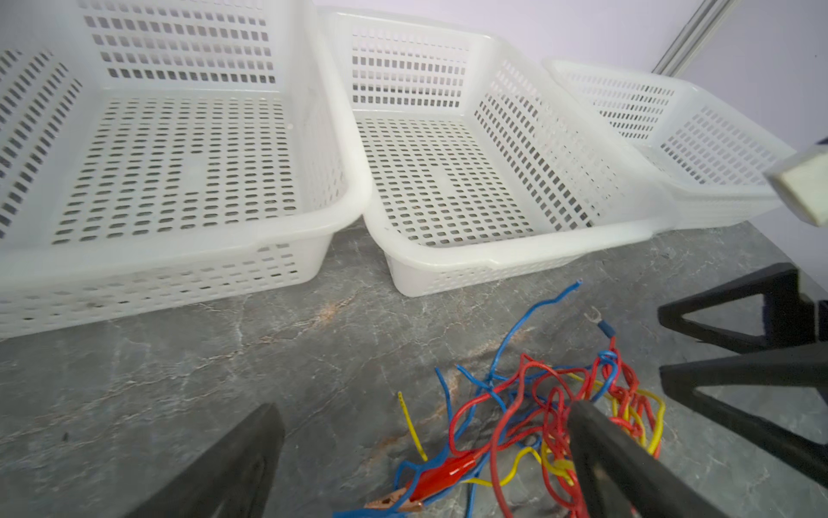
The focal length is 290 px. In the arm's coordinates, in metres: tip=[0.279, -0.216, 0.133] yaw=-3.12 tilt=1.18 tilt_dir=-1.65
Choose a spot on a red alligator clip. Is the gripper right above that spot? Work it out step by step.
Red alligator clip: at (443, 471)
Going straight down, the gripper lands at: (372, 470)
Error right in the image ≈ 0.041 m
Error up in the image ≈ -0.002 m
Image right, in the arm's axes = (cos(yaw), sin(yaw)) = (cos(-3.12), sin(-3.12)) = (-1.000, -0.022)
Image up, in the arm's axes = (-sin(yaw), cos(yaw)) = (0.022, -1.000)
Move = error right × image right + error up × image up = 0.041 × (-1.000, -0.022) + (-0.002) × (0.022, -1.000) = (-0.041, 0.001) m
New position = tip + move = (0.279, -0.216) + (-0.041, 0.001) = (0.238, -0.215) m
Distance to move = √((-0.041)² + 0.001²) = 0.041 m
Lined up (within 0.02 m)? 0.041 ≥ 0.02, so no
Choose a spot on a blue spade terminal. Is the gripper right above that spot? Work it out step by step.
Blue spade terminal: at (605, 327)
Going straight down, the gripper lands at: (372, 470)
Error right in the image ≈ 0.200 m
Error up in the image ≈ 0.101 m
Image right, in the arm's axes = (cos(yaw), sin(yaw)) = (cos(-3.12), sin(-3.12)) = (-1.000, -0.022)
Image up, in the arm's axes = (-sin(yaw), cos(yaw)) = (0.022, -1.000)
Move = error right × image right + error up × image up = 0.200 × (-1.000, -0.022) + 0.101 × (0.022, -1.000) = (-0.198, -0.105) m
New position = tip + move = (0.279, -0.216) + (-0.198, -0.105) = (0.081, -0.321) m
Distance to move = √((-0.198)² + (-0.105)²) = 0.224 m
Lined up (within 0.02 m)? 0.224 ≥ 0.02, so no
